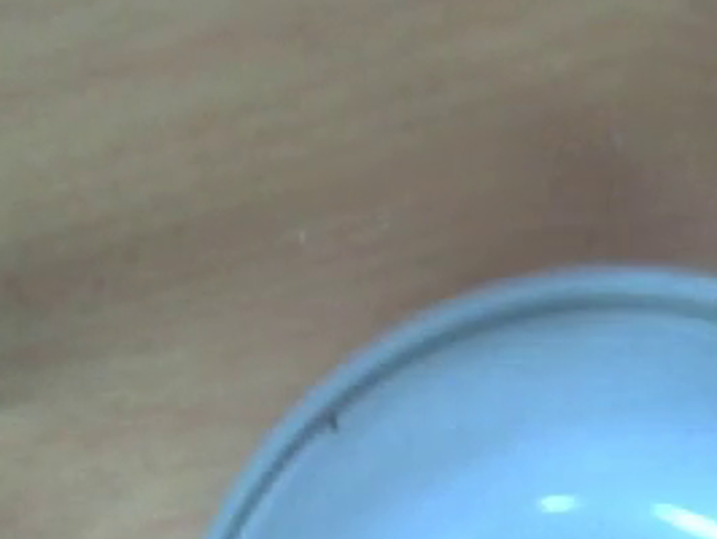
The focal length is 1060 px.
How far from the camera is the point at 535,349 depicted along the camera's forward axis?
0.14 meters

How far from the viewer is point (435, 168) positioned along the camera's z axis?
0.25 meters

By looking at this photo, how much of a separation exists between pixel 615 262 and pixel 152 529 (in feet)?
0.42

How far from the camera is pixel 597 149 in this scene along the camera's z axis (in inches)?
9.62

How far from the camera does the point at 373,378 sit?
0.13 m

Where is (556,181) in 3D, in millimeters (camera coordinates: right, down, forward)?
(46, -20, 245)

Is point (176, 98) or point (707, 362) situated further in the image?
point (176, 98)

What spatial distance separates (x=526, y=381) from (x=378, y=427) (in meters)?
0.02

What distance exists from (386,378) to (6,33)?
0.17 m

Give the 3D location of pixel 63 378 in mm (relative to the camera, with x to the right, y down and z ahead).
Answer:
(-71, 27, 261)

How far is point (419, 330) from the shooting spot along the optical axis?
0.442 feet

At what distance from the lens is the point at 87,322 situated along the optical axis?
26.1 centimetres

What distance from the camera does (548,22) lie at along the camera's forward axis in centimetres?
24.8

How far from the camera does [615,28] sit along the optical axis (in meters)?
0.24

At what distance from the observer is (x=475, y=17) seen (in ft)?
0.82

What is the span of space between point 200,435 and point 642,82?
133 millimetres

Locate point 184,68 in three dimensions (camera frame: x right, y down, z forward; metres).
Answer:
(-0.041, -0.048, 0.261)

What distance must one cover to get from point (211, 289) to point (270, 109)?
0.04m

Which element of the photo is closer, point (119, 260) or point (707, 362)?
point (707, 362)

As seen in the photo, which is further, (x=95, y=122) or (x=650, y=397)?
(x=95, y=122)

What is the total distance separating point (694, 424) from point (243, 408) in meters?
0.14
